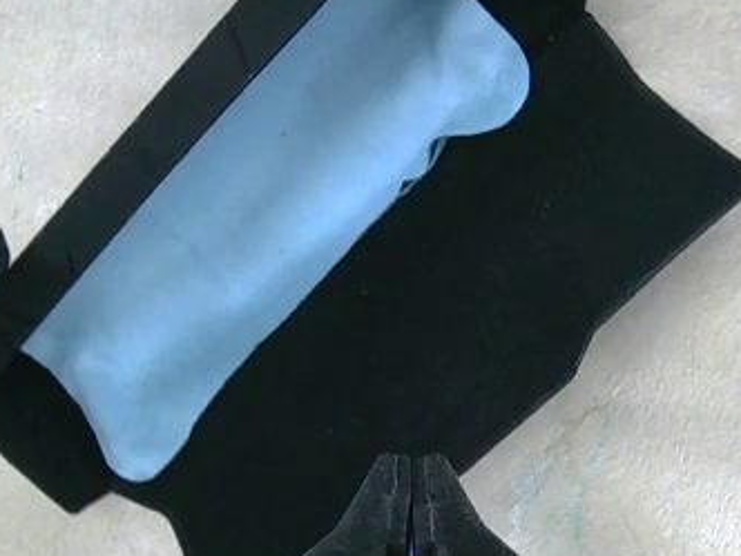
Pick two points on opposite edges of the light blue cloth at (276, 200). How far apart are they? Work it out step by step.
Real span ≈ 13.3 cm
Edges: (77, 401), (474, 2)
Apparent span = sqrt((474 - 77)^2 + (401 - 2)^2) = 563 px
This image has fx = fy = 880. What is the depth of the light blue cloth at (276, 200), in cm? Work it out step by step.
Depth = focal length * real span / apparent span = 880 * 13.3 / 563 = 20.8 cm
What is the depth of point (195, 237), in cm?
20.5
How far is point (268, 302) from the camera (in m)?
0.211
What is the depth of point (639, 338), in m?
0.206
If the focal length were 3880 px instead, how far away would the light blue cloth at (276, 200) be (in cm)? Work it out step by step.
Depth = focal length * real span / apparent span = 3880 * 13.3 / 563 = 91.7 cm
